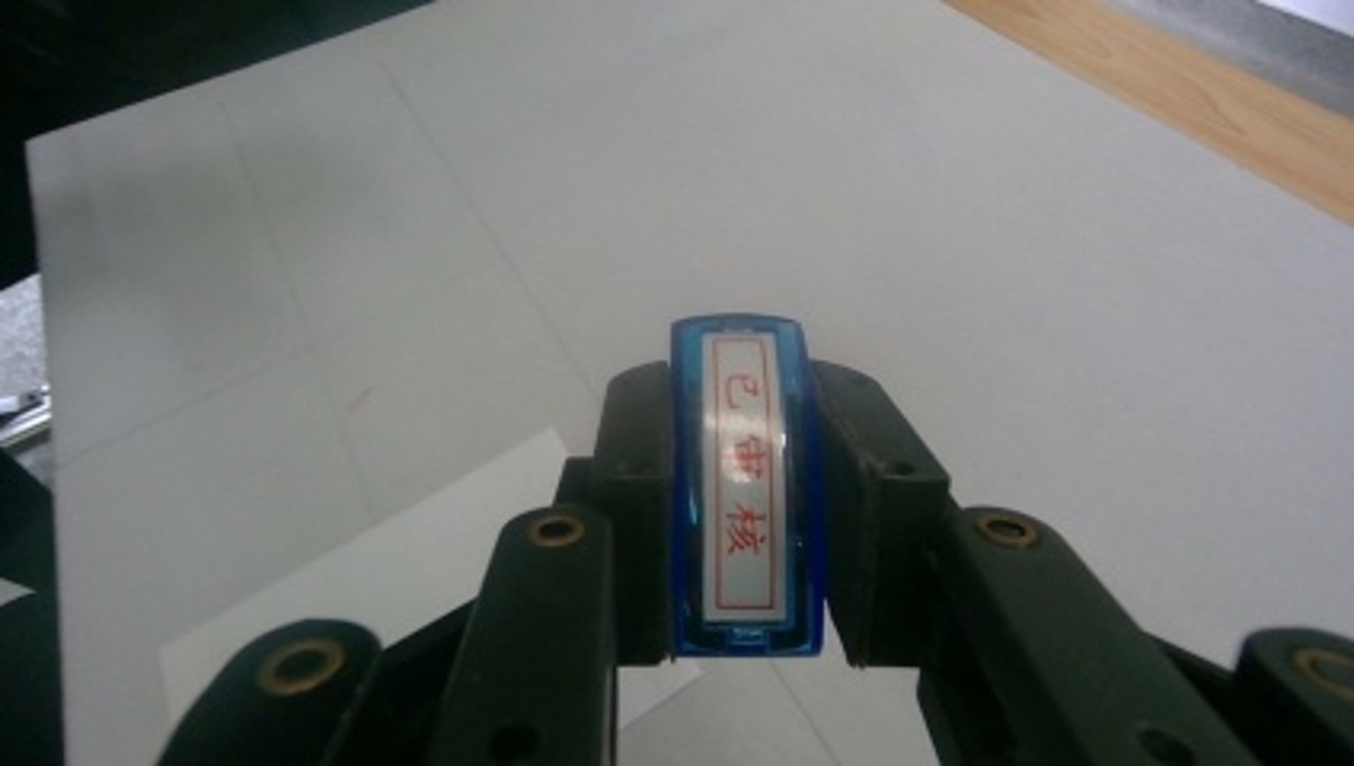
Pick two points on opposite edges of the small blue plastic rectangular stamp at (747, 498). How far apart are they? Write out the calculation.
True size ≈ 4.7 cm
Edges: (745, 317), (749, 652)
Size in the image = sqrt((749 - 745)^2 + (652 - 317)^2) = 335 px
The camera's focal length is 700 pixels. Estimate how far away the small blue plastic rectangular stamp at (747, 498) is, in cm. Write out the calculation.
Distance = focal length * true size / size in the image = 700 * 4.7 / 335 = 9.8 cm
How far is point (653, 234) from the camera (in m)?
0.320
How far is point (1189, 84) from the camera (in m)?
0.374
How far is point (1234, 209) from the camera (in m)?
0.297
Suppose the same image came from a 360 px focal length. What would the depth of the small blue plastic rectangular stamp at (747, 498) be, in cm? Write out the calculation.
Distance = focal length * true size / size in the image = 360 * 4.7 / 335 = 5.1 cm
